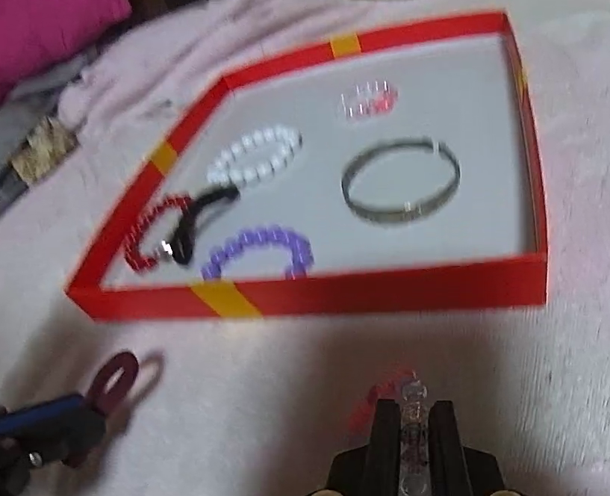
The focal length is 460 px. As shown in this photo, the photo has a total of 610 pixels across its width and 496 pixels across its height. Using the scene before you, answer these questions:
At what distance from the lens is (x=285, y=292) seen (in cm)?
19.2

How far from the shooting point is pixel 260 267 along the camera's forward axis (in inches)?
9.22

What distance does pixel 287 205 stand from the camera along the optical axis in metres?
0.261

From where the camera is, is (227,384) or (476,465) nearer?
(476,465)

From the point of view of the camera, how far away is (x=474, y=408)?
145 mm

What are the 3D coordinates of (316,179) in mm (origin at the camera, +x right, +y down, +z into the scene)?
(6, -40, 268)

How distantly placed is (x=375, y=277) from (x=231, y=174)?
164mm

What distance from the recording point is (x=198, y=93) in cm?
54.0

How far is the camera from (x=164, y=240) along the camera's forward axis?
292 mm

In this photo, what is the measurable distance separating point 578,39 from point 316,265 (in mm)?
297

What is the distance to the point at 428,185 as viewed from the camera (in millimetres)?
226

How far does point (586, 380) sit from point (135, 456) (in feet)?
0.648

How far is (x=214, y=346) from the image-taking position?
8.59 inches

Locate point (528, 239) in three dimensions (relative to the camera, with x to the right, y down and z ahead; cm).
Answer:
(9.6, -0.5, 18.2)

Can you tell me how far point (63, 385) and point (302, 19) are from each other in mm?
463

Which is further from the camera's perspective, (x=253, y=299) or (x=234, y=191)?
(x=234, y=191)

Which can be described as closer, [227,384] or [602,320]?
[602,320]

